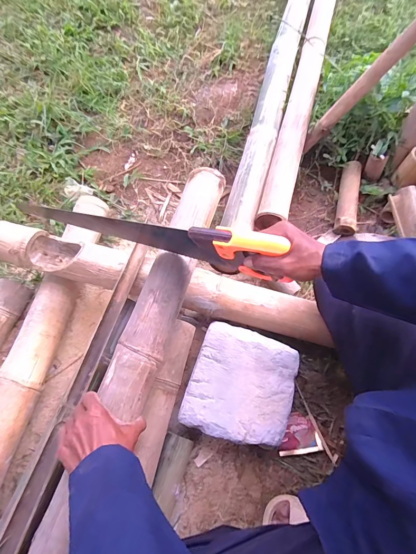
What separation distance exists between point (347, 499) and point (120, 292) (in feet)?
1.603

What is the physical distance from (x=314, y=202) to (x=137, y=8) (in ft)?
3.464

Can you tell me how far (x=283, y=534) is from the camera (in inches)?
15.47

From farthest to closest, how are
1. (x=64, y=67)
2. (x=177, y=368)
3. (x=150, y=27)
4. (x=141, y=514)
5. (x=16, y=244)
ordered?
(x=150, y=27), (x=64, y=67), (x=16, y=244), (x=177, y=368), (x=141, y=514)

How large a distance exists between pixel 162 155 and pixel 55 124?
36.9cm

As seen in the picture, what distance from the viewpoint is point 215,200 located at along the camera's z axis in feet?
2.090

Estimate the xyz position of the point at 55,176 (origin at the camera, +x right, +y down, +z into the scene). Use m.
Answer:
(-0.459, -0.302, 0.940)

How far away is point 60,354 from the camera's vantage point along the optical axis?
703 millimetres

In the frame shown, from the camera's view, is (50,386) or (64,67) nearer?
(50,386)

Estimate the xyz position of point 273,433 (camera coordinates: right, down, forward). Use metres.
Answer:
(0.116, 0.278, 0.556)

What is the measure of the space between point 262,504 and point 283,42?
4.014ft

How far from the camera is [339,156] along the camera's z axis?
88.8cm

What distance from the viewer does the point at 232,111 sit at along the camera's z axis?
3.319 feet

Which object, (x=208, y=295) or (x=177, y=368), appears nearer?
(x=177, y=368)

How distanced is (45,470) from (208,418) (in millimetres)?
274

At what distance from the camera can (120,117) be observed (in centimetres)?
104.5

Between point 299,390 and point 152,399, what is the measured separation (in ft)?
1.058

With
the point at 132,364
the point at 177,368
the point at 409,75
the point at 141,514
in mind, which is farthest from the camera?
the point at 409,75

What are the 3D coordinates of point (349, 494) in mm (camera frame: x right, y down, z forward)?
(177, 271, 390)

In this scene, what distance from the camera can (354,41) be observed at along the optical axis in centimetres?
100.5

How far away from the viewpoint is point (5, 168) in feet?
3.160

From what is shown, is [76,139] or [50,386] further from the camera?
[76,139]

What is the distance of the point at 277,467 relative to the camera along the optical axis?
61.6 cm
